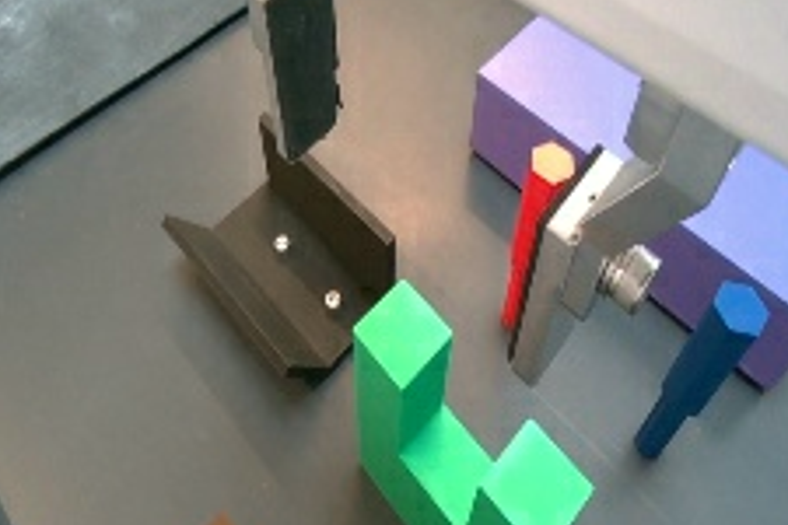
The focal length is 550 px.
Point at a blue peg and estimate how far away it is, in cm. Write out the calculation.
Position in the image: (695, 369)
Edge pixels: (650, 457), (755, 287)
Span in the image = sqrt((755 - 650)**2 + (457 - 287)**2) = 200 px
Physical span ~ 9.7 cm
Depth = focal length * physical span / span in the image = 550 * 9.7 / 200 = 26.7 cm
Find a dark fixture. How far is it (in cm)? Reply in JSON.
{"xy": [281, 264], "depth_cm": 36.4}
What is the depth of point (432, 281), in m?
0.36
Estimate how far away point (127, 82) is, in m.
0.45
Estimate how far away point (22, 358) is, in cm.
34.1
